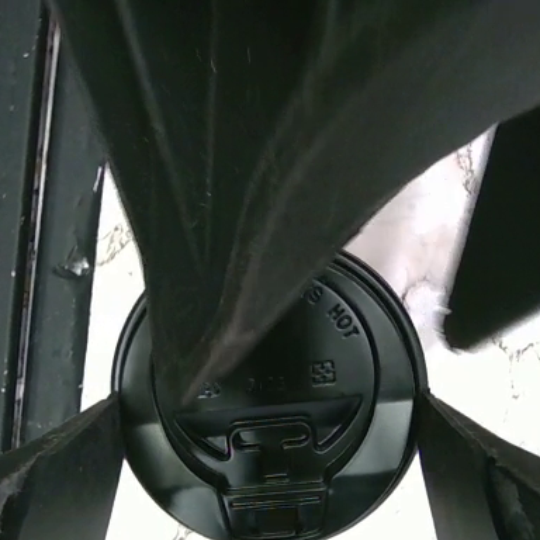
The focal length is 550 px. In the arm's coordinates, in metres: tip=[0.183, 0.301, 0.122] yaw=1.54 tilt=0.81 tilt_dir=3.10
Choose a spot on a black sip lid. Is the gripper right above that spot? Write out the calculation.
Black sip lid: pixel (287, 449)
Spot straight below the gripper: (271, 413)
Gap right in the image ≈ 0.004 m
Gap up in the image ≈ -0.009 m
Image right, in the arm's axes = (cos(yaw), sin(yaw)) = (cos(1.54), sin(1.54)) = (0.031, 1.000)
Image up, in the arm's axes = (-sin(yaw), cos(yaw)) = (-1.000, 0.031)
Move = gap right × image right + gap up × image up = 0.004 × (0.031, 1.000) + (-0.009) × (-1.000, 0.031) = (0.009, 0.004) m
Target = tip + move = (0.183, 0.301) + (0.009, 0.004) = (0.192, 0.305) m
Length of the move = √(0.009² + 0.004²) = 0.010 m
Lined up (within 0.02 m)? 0.010 < 0.02, so yes
